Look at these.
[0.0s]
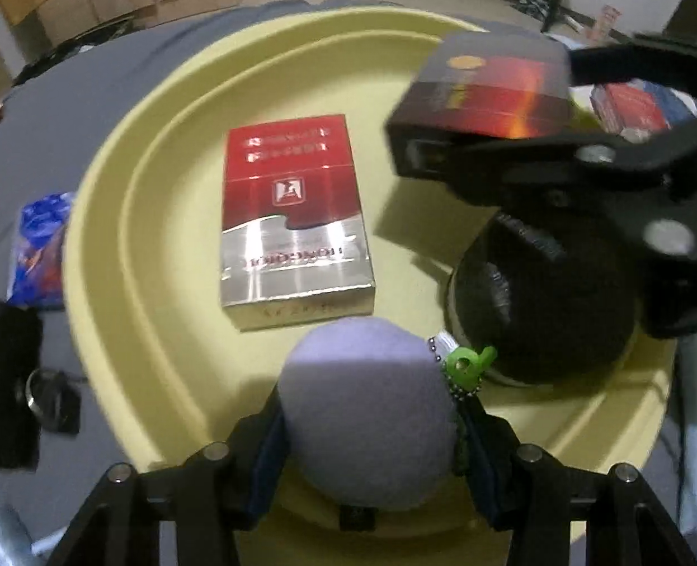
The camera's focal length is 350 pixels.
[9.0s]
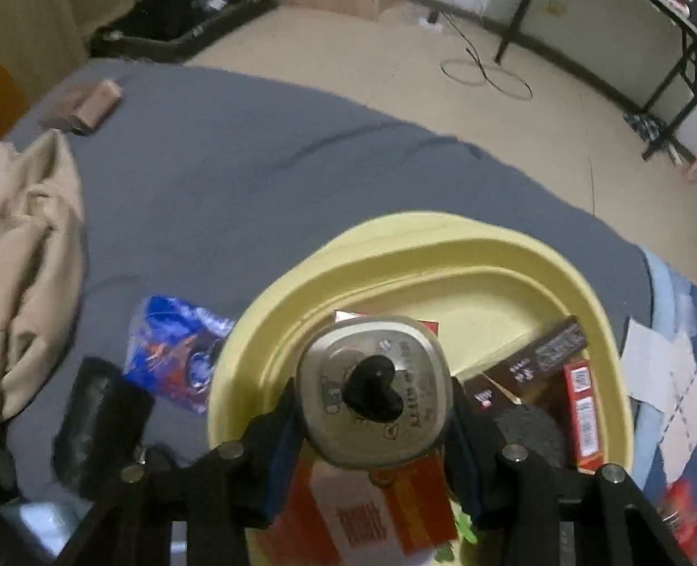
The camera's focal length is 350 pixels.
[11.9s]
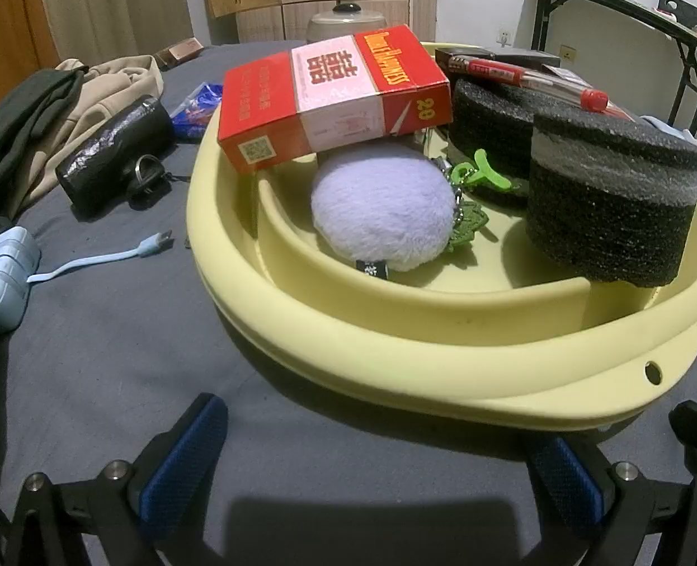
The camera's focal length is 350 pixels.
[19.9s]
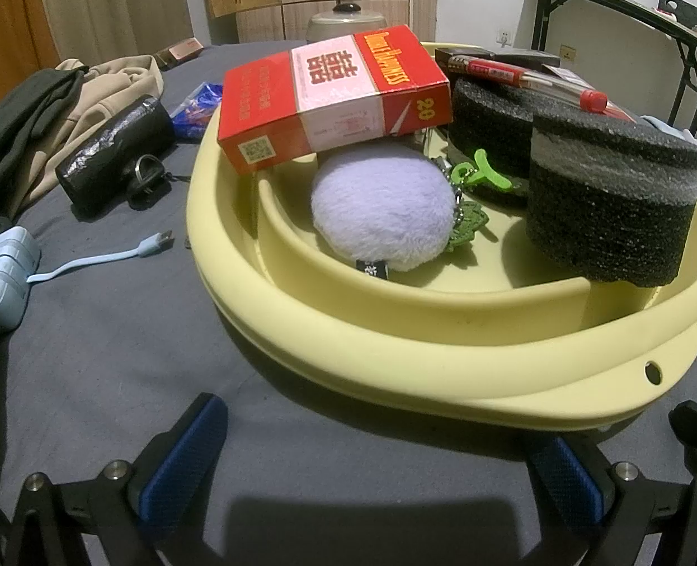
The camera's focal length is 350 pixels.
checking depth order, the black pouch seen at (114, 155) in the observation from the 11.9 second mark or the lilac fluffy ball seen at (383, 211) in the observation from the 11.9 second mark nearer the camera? lilac fluffy ball
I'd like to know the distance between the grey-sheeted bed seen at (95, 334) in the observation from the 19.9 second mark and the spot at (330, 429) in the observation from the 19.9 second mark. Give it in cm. 11.7
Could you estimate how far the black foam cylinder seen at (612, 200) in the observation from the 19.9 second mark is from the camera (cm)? 7.5
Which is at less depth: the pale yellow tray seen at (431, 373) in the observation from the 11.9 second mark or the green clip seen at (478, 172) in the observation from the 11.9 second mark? pale yellow tray
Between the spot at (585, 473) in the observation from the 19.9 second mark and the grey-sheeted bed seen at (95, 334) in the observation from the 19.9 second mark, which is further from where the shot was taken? grey-sheeted bed seen at (95, 334) in the observation from the 19.9 second mark
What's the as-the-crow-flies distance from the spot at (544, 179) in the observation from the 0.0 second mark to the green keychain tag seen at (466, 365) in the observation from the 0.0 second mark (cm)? 6.0
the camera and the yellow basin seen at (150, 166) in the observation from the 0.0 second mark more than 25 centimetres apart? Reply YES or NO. NO.
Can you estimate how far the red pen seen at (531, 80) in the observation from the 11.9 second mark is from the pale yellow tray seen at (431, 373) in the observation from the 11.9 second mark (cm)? 13.1
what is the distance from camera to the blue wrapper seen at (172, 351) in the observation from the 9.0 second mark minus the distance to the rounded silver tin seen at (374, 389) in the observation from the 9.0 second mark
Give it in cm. 9.2
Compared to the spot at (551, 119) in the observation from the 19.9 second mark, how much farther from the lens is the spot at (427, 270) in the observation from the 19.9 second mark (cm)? 5.0
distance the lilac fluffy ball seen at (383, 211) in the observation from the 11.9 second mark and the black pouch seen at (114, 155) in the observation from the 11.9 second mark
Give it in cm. 17.8
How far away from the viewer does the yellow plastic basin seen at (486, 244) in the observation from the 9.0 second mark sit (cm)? 19.3
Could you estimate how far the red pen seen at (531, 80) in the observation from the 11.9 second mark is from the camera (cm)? 11.4
